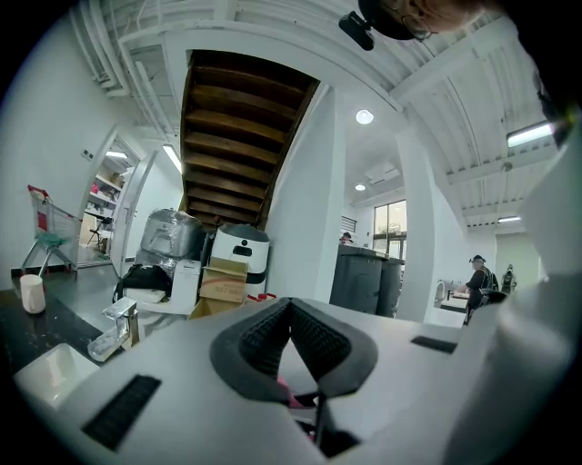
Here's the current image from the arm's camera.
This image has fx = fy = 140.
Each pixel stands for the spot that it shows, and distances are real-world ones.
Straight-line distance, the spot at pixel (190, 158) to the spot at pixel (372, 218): 7.6 m.
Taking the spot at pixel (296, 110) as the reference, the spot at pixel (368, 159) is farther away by 3.5 m.
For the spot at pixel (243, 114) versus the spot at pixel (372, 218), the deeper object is the spot at pixel (372, 218).
